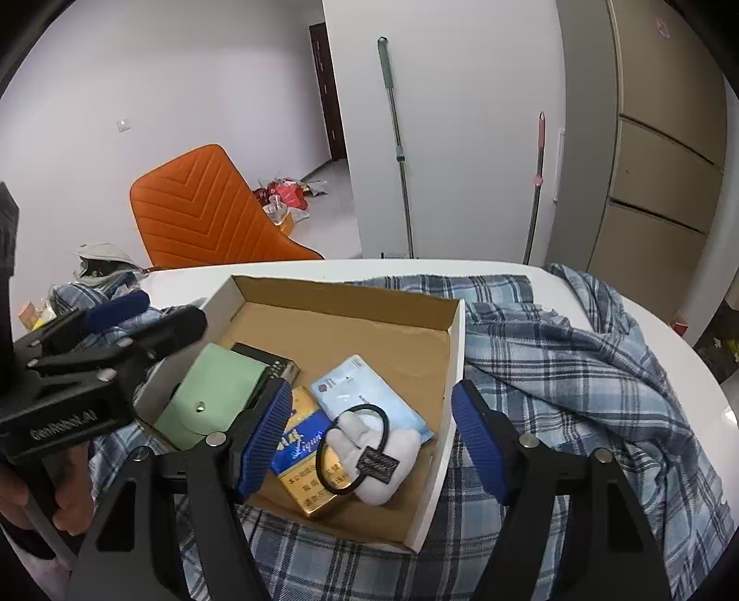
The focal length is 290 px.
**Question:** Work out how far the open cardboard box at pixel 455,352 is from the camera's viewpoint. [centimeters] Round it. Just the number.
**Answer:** 19

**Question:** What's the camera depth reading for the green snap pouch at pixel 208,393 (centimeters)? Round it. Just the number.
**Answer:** 19

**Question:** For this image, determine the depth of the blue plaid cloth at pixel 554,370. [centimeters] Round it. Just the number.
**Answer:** 18

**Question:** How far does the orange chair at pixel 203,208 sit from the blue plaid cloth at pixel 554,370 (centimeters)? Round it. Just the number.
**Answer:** 92

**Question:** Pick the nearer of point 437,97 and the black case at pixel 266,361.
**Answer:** black case at pixel 266,361

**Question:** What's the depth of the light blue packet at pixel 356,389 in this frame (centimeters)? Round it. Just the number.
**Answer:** 18

